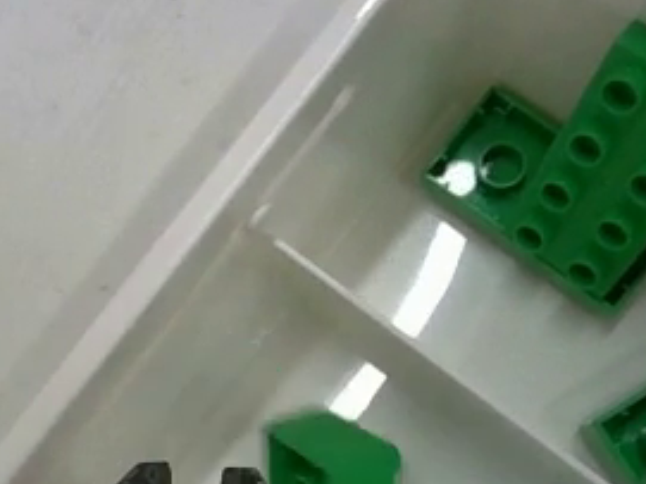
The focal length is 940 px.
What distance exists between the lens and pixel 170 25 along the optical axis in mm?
304

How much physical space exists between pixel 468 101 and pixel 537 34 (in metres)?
0.041

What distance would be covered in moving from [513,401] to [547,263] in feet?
0.128

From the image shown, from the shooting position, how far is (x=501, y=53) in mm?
247

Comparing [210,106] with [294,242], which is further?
[210,106]

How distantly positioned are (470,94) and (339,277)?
6.2cm

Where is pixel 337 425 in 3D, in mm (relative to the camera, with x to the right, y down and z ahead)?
(4, 49, 247)

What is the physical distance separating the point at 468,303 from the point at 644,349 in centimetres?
4.9

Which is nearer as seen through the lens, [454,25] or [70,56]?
[454,25]

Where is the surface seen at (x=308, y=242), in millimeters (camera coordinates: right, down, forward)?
(-4, 1, 257)

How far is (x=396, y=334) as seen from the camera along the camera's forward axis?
255 mm

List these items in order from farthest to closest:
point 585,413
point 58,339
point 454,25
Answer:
point 58,339
point 585,413
point 454,25

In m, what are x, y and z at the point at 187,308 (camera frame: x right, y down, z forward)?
(-0.032, 0.016, 0.218)

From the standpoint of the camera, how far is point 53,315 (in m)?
0.286

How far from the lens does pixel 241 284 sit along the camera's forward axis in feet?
0.775

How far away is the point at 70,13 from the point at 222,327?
0.409 feet

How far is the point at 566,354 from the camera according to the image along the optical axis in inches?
10.32

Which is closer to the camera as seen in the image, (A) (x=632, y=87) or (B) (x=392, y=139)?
(A) (x=632, y=87)

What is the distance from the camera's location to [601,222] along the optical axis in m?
0.234

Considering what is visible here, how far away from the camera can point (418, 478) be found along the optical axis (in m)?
0.258

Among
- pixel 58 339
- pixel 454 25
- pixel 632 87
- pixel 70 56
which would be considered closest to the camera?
pixel 632 87

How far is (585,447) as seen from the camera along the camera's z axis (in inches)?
10.06
